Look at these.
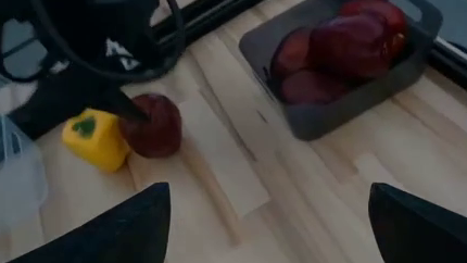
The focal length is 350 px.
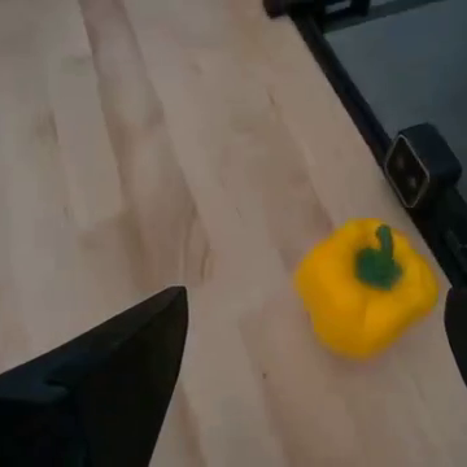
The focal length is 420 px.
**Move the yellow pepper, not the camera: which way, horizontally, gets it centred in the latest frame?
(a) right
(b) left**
(b)

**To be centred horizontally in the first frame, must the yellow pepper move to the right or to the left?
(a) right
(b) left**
(a)

